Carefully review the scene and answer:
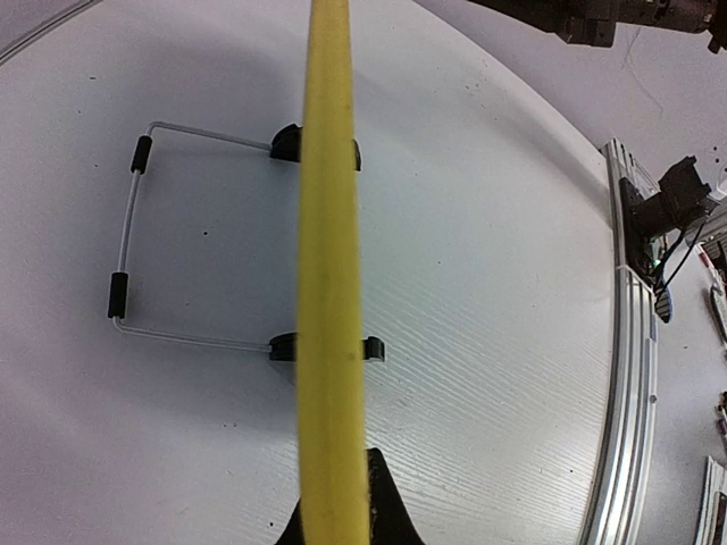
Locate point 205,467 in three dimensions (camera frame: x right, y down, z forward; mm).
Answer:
(-88, 119, 195)

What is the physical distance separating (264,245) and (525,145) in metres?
0.373

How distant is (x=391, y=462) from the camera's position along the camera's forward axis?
0.239 metres

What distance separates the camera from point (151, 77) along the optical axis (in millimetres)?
278

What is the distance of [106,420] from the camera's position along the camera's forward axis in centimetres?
18.1

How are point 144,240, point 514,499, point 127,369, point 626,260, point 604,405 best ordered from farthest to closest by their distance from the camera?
point 626,260
point 604,405
point 514,499
point 144,240
point 127,369

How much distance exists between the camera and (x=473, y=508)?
24.7 cm

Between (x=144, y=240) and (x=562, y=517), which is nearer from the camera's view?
(x=144, y=240)

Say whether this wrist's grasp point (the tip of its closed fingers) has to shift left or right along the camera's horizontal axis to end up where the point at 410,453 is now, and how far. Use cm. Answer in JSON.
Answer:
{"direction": "right", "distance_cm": 3.9}

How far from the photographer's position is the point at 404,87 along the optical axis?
0.399 m

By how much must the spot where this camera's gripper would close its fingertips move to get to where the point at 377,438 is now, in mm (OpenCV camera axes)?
(16, 65, 149)

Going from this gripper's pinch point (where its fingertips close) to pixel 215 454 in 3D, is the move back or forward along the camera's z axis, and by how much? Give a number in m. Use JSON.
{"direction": "forward", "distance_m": 0.107}

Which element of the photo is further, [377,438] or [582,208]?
[582,208]

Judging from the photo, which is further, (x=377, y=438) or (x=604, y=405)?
(x=604, y=405)

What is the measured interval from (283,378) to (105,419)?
0.380 ft

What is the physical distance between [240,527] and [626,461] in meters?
0.393

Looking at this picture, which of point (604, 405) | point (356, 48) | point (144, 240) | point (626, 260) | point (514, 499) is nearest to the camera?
point (144, 240)

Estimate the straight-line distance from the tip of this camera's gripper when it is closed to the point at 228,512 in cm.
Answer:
15.4

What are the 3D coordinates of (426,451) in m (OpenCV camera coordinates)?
(0.052, 0.133, 0.252)

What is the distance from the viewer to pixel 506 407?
292mm

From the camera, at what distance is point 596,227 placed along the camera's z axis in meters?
0.461

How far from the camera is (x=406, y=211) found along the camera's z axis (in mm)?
326

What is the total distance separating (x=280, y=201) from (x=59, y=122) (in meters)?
0.198

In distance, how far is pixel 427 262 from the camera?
0.315m

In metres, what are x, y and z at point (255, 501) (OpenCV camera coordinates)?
(-0.060, 0.141, 0.198)

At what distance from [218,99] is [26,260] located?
7.91 inches

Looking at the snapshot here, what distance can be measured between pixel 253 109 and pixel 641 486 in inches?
22.34
